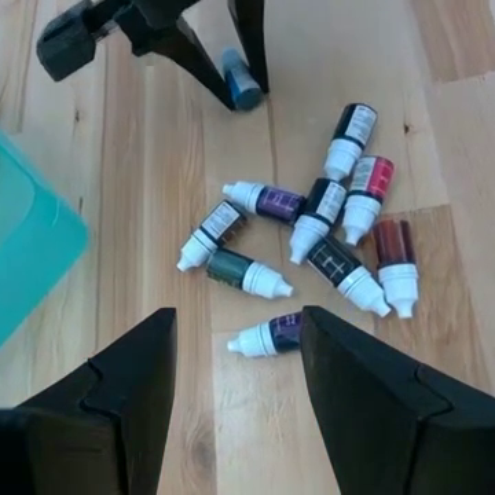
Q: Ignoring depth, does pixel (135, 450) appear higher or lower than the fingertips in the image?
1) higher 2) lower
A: 2) lower
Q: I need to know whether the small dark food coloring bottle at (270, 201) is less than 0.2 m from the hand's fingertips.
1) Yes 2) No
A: 1) Yes
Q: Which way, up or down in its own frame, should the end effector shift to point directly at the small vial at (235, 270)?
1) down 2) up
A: 1) down
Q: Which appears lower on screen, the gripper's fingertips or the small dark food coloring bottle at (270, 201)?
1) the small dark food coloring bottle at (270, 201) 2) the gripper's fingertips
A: 2) the gripper's fingertips
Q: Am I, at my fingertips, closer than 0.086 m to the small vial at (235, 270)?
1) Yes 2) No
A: 2) No
